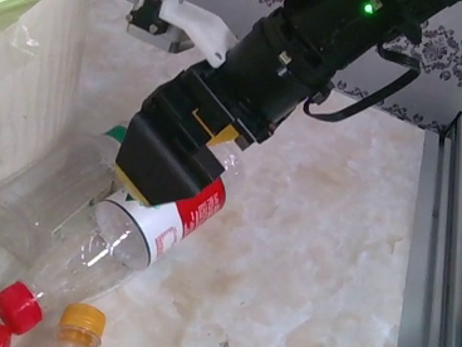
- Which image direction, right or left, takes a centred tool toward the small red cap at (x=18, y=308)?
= left
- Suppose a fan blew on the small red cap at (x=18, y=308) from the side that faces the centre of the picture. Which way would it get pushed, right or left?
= left
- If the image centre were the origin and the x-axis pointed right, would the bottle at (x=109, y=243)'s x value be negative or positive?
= negative
